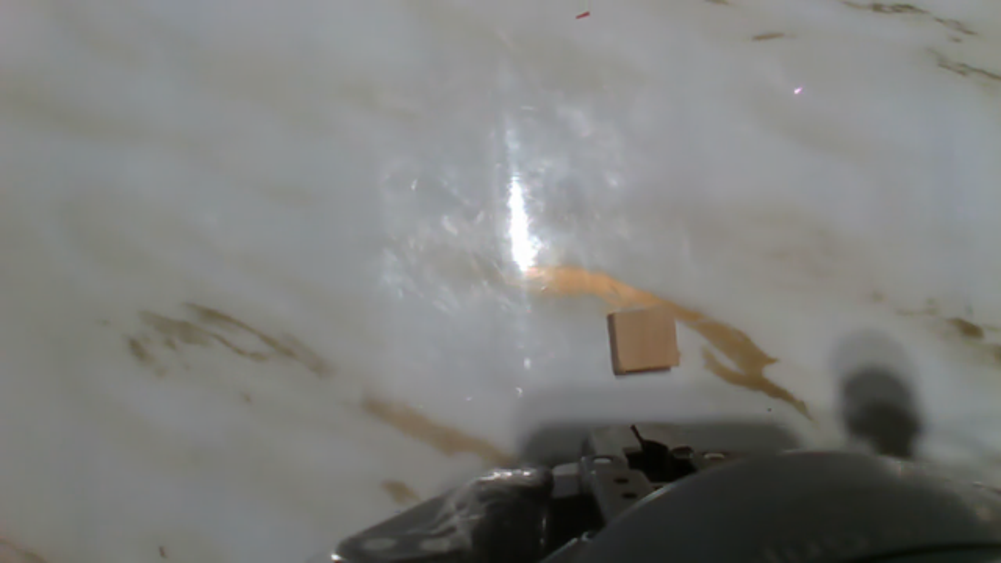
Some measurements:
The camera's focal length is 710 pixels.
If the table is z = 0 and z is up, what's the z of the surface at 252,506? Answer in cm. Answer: About 0.0 centimeters.
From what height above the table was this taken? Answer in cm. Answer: About 25.5 centimeters.
